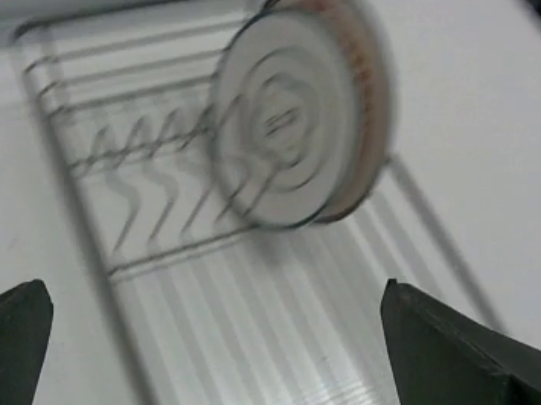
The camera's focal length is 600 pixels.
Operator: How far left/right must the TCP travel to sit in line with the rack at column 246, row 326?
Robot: 0.013 metres to the right.
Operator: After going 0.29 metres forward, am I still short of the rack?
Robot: Nope.
